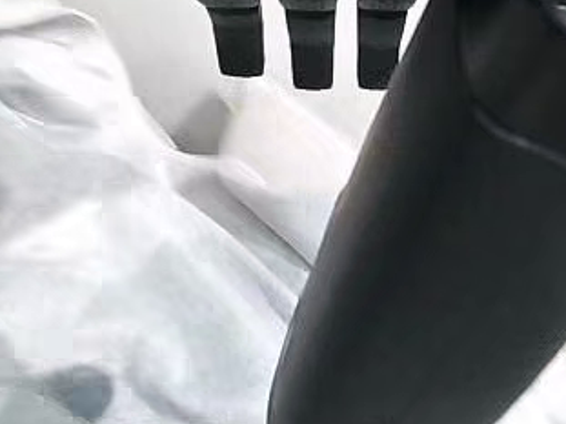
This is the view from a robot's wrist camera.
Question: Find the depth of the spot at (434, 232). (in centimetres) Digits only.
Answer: 6.6

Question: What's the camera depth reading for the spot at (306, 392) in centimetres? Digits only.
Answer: 9.7

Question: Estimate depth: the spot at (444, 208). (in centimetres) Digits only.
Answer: 6.3

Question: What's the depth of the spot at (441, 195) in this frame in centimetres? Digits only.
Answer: 6.3

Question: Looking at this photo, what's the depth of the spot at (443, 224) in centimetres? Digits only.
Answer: 6.4

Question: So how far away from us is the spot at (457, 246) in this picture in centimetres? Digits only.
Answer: 6.5

